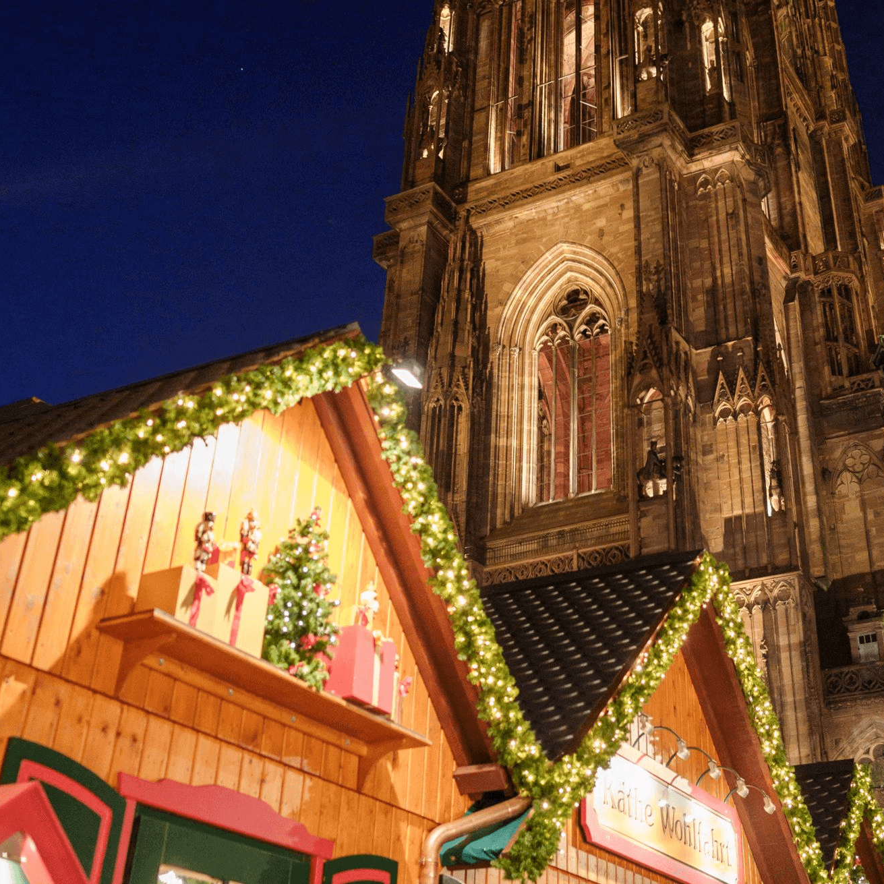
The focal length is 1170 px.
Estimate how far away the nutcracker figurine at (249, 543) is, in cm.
606.6
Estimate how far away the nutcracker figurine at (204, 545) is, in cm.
574.2
